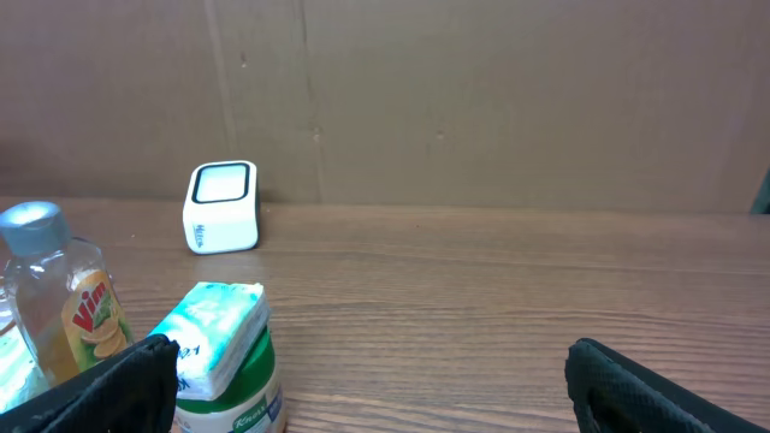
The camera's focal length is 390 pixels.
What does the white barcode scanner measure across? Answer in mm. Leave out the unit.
93
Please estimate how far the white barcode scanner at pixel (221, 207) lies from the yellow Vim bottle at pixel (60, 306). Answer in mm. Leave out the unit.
256
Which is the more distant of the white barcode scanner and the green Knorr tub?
white barcode scanner
